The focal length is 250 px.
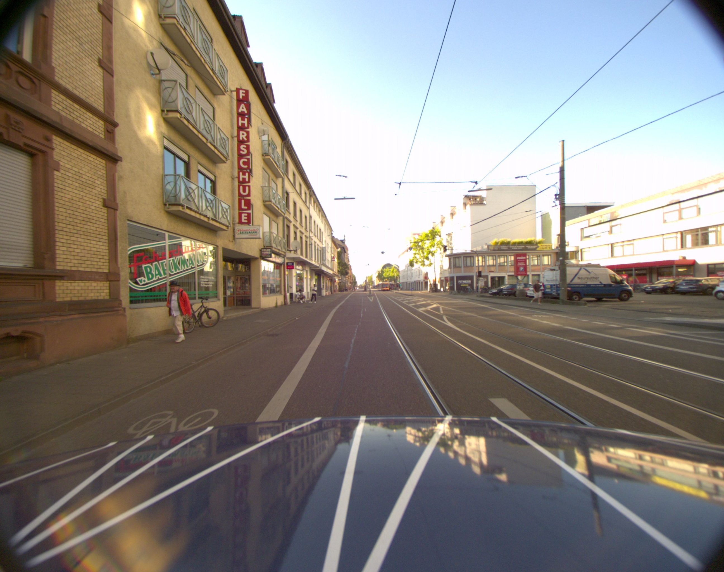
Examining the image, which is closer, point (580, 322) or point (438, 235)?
point (580, 322)

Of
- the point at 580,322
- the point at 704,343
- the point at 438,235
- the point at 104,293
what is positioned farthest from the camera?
the point at 438,235

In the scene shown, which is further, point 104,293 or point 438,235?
point 438,235

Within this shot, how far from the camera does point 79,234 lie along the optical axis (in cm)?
535

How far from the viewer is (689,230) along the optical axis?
25.3 m

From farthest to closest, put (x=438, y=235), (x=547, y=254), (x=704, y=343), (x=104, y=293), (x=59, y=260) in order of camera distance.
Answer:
(x=438, y=235) > (x=547, y=254) > (x=704, y=343) > (x=104, y=293) > (x=59, y=260)

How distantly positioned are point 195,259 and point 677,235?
4242 centimetres

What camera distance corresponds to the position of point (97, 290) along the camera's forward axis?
571 centimetres

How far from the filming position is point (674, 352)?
6.83 meters

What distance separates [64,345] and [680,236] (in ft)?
145

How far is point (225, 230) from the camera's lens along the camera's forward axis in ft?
34.4

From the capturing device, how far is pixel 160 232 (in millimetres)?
7725

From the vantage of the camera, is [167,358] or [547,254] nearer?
[167,358]

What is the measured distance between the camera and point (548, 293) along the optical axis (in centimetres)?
1936

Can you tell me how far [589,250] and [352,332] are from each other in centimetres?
4311

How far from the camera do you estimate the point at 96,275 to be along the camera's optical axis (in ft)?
18.6

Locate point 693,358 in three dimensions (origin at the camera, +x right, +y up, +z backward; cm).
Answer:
(805, -170, -620)

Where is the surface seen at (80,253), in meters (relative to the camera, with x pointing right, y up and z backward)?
(-5.99, 0.74, -5.37)

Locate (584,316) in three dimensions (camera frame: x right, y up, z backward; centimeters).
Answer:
(1295, -158, -1489)

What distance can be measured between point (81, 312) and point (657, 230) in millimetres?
45360

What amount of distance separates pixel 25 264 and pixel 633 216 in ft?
154

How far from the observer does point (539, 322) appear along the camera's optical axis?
506 inches

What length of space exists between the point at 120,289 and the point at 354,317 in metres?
9.22
